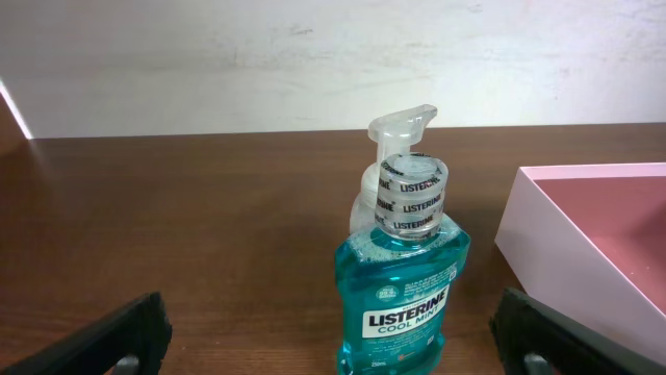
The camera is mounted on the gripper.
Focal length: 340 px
Is the blue Listerine bottle at (401, 256) at a distance of less than 2 inches from the tips of the gripper fingers? Reply YES or NO.
=> NO
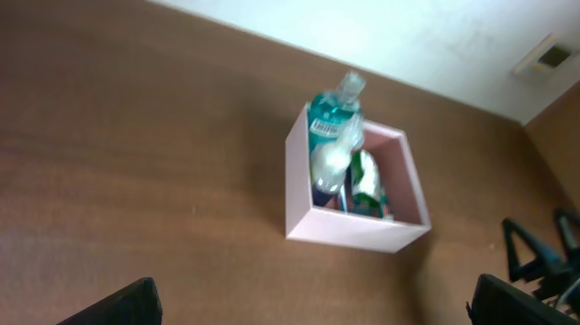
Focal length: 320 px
Is the blue mouthwash bottle at (334, 105) at a distance of less than 27 inches from the tips of the gripper fingers? Reply YES or NO.
=> YES
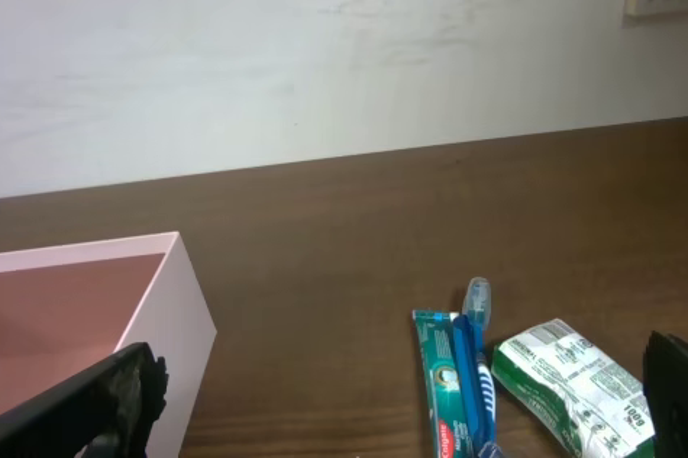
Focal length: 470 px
Is the green-and-white packet at (581, 393) at a distance of less than 10 inches from the tips of the gripper fingers? Reply YES or NO.
=> YES
